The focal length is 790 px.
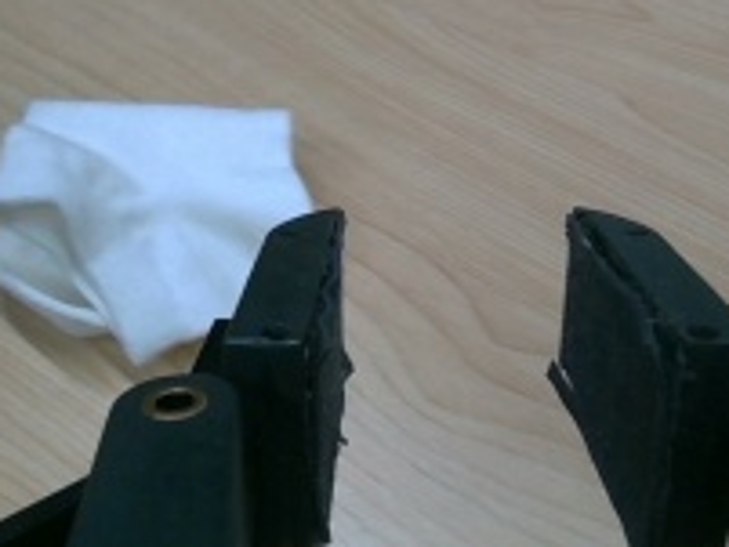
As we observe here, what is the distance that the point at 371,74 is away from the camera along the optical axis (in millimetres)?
289

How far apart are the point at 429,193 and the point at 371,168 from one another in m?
0.022

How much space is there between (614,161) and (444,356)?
0.091m

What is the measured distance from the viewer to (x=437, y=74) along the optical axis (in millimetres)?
285

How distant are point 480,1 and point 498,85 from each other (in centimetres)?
5.4

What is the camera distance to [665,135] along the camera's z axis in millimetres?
253

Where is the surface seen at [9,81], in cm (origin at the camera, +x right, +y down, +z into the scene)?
(-13.8, -7.5, 30.7)

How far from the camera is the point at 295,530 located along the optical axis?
7.9 centimetres

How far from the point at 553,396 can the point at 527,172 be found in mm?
81

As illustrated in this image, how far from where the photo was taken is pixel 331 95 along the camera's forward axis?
283 millimetres

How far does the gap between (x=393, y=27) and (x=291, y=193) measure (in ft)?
0.380

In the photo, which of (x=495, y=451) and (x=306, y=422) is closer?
(x=306, y=422)

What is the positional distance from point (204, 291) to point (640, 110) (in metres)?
0.157

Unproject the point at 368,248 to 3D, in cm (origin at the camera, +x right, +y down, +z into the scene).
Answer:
(0.1, -0.8, 23.6)

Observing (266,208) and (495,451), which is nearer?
(495,451)

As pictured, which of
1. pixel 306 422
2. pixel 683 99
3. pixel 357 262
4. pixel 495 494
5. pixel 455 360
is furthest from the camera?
pixel 683 99

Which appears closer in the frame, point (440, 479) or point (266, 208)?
point (440, 479)

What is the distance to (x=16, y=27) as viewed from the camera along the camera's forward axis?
1.088ft

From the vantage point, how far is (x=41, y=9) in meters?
0.339

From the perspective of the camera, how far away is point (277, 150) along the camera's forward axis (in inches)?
9.22

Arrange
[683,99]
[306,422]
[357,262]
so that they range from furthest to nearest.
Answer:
[683,99], [357,262], [306,422]

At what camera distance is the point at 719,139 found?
0.250 metres

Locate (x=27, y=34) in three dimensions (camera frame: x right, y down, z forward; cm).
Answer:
(-14.0, -10.0, 32.7)
